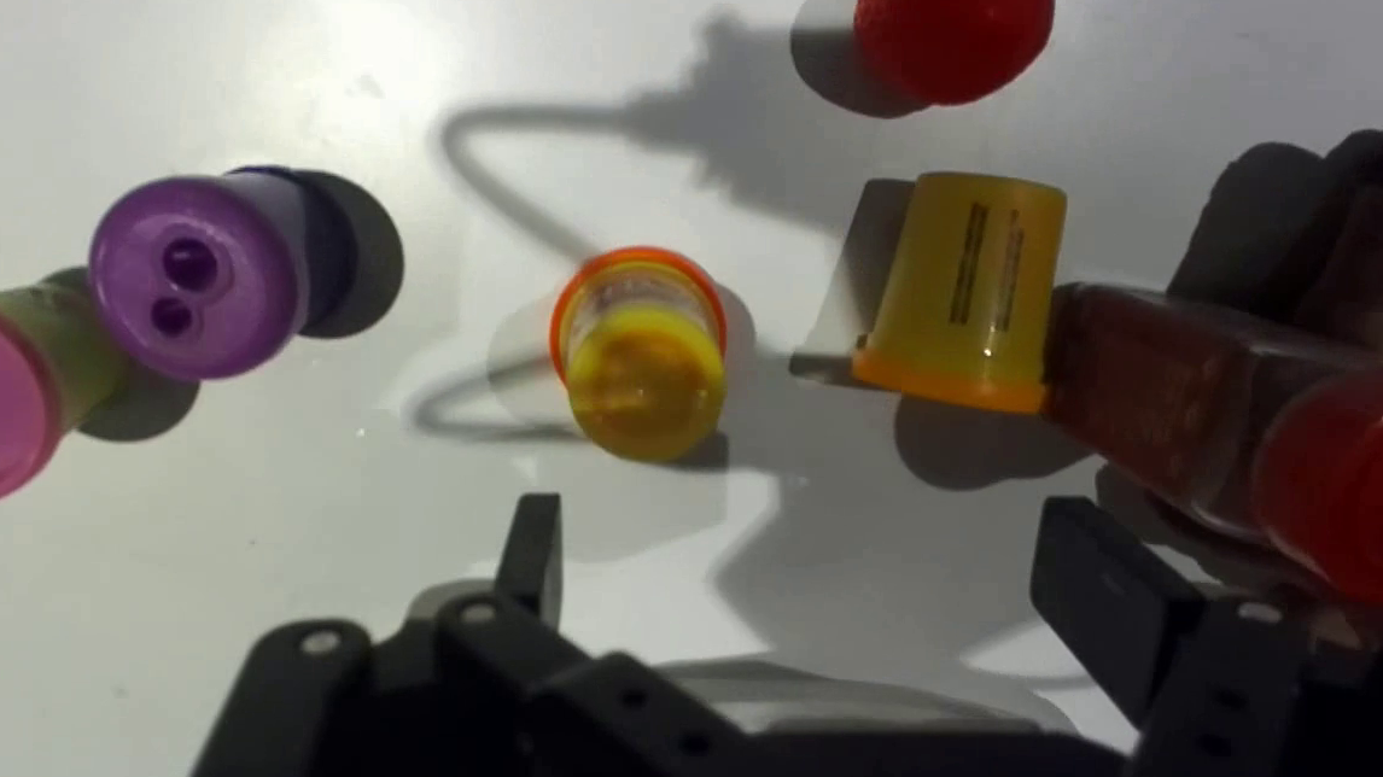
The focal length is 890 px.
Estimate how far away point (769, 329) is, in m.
0.263
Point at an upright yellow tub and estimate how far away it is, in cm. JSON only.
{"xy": [643, 374], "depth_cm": 20.2}
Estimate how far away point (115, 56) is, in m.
0.233
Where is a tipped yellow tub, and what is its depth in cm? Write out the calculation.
Pixel: (962, 285)
Edges: (943, 401), (974, 174)
Size in pixels = √((974 − 943)² + (401 − 174)²) = 229 px
True size ≈ 5.7 cm
Depth = focal length × true size / size in pixels = 890 × 5.7 / 229 = 22.2 cm
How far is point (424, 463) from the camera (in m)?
0.272
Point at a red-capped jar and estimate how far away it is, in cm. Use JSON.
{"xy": [1174, 401], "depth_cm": 20.9}
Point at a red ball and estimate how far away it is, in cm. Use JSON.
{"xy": [951, 27], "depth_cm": 20.3}
